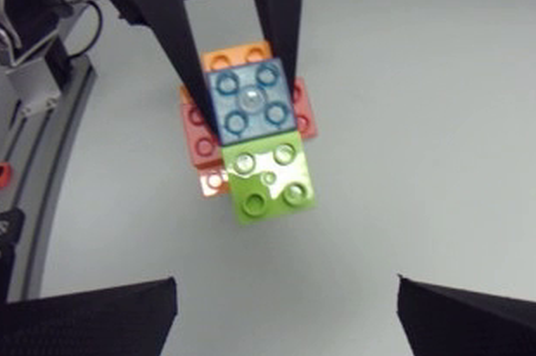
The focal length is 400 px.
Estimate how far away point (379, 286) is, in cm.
25.8
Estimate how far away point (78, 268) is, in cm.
28.9
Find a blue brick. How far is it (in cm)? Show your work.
Position in the image: (248, 87)
Edge pixels: (215, 109), (289, 92)
Size in pixels = √((289 − 215)² + (109 − 92)²) = 76 px
True size ≈ 3.0 cm
Depth = focal length × true size ÷ size in pixels = 400 × 3.0 ÷ 76 = 15.8 cm
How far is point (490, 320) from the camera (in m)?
0.066
